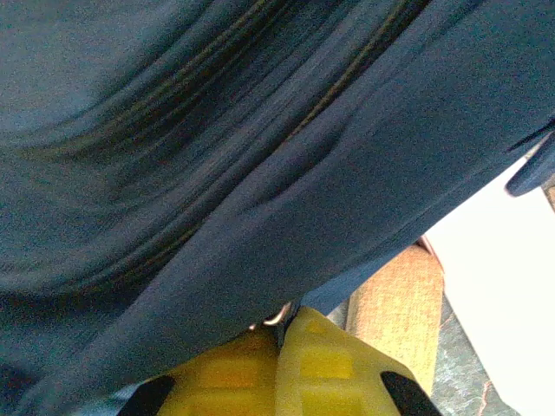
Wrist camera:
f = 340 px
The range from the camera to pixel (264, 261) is 2.5 in.
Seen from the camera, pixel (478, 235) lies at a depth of 9.9 in.
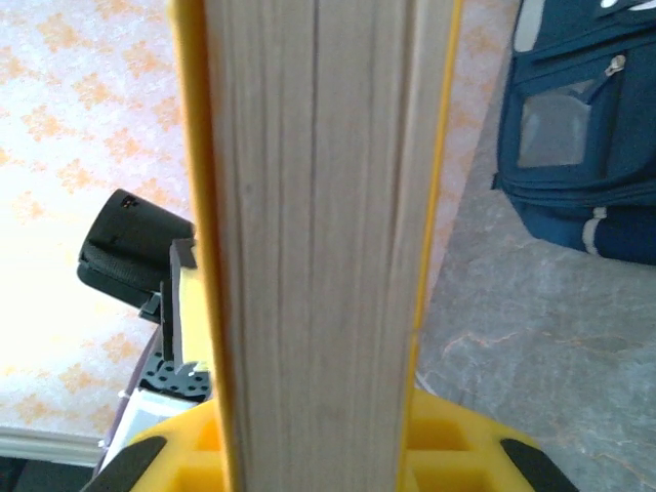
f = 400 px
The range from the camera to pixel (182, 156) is 26.8 in.
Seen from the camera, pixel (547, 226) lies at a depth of 16.6 in.
